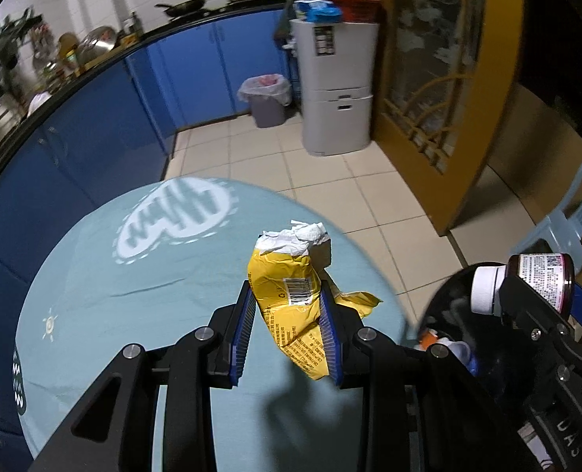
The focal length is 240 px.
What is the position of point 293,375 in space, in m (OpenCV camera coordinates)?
(0.002, 0.105, 0.162)

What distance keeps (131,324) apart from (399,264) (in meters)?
0.85

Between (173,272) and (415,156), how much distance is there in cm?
103.2

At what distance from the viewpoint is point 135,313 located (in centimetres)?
19.5

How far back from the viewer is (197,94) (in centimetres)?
134.0

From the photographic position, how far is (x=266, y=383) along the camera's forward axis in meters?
0.16

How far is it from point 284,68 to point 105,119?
1.12m

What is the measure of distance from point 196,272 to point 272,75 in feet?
4.96

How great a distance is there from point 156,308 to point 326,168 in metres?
1.09

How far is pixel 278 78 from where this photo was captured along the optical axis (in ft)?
4.24

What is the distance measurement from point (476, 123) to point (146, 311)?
0.86 m

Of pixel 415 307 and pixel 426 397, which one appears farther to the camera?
pixel 415 307

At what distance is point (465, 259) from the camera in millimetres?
782

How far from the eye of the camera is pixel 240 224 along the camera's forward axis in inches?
9.73

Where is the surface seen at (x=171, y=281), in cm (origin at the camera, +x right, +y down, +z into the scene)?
(-11.6, 4.5, 21.4)

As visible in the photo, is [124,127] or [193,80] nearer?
[124,127]

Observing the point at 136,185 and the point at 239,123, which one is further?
the point at 239,123

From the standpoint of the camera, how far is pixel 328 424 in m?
0.14

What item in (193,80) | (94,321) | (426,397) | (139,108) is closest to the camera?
(426,397)

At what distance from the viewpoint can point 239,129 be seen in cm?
146.1

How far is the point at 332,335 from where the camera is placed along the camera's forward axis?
80mm

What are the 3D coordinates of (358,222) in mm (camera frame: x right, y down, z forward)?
(275, -55, 962)

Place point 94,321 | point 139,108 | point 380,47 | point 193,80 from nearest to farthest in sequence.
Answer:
point 94,321, point 380,47, point 139,108, point 193,80
